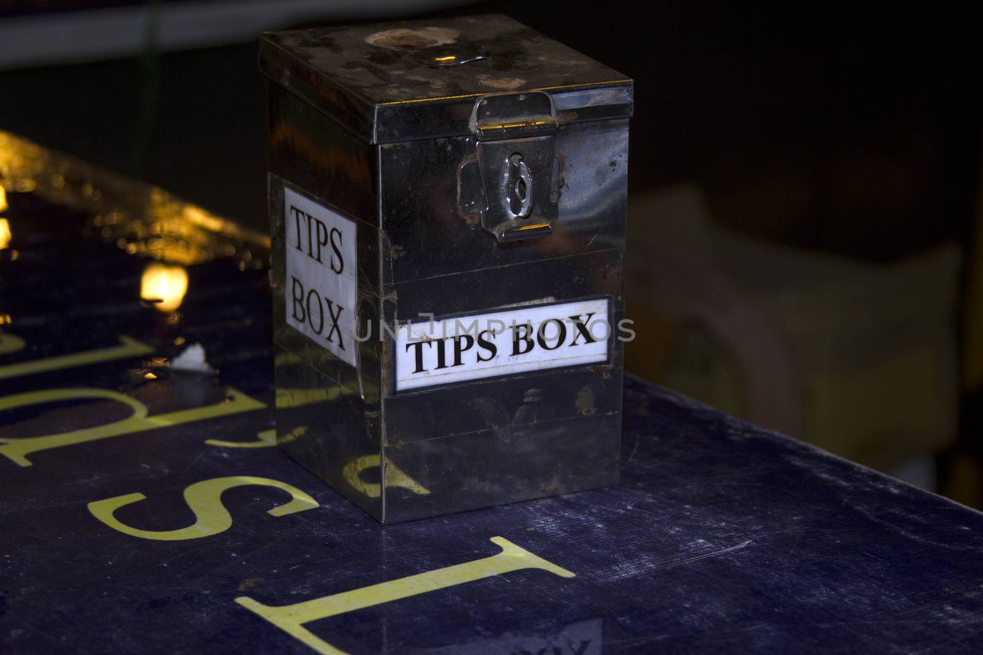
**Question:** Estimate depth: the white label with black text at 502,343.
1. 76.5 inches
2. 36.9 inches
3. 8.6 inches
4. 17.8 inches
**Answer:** 2

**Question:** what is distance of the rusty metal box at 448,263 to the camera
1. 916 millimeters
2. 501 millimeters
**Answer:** 1

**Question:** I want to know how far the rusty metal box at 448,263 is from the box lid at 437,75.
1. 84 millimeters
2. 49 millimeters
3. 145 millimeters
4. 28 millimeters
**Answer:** 1

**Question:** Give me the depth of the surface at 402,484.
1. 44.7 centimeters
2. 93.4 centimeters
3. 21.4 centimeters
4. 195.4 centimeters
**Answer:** 2

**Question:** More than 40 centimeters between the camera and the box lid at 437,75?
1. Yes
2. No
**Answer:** 1

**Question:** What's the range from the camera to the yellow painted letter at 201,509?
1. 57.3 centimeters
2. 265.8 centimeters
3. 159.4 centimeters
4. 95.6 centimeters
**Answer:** 4

